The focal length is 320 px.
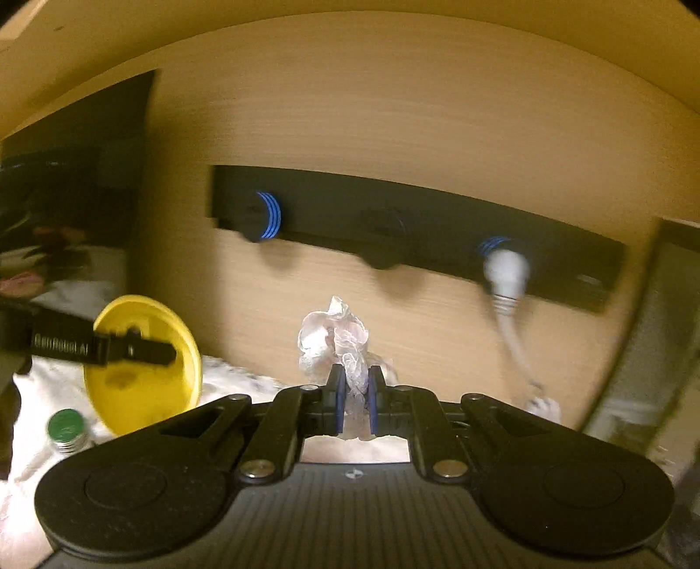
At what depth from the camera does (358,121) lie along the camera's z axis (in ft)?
1.026

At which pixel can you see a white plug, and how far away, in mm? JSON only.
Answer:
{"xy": [507, 271], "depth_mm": 261}

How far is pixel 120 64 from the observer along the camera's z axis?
37.4 centimetres

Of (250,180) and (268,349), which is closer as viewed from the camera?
(250,180)

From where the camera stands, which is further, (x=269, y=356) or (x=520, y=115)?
(x=269, y=356)

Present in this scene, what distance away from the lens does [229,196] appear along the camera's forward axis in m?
0.373

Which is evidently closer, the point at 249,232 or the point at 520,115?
the point at 520,115

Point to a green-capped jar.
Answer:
[66, 431]

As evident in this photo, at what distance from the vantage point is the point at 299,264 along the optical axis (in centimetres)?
39.0

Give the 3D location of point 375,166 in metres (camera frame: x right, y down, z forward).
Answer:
(0.021, -0.135, 0.323)

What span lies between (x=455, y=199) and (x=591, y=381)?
282mm

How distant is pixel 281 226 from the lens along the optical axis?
362 millimetres

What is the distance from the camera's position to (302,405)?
0.281ft

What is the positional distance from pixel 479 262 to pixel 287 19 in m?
0.370

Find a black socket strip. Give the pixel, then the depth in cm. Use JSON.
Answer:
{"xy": [415, 228], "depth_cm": 31.7}

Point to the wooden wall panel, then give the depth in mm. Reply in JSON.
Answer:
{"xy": [393, 139], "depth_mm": 309}

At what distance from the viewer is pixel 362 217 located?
312 millimetres

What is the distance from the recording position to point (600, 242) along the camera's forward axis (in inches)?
10.31

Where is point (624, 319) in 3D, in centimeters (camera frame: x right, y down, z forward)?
(31.5, 2.7, 28.9)

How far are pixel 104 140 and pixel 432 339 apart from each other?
1.537 feet

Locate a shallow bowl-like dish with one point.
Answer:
(149,398)

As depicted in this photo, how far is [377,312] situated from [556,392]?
0.816ft
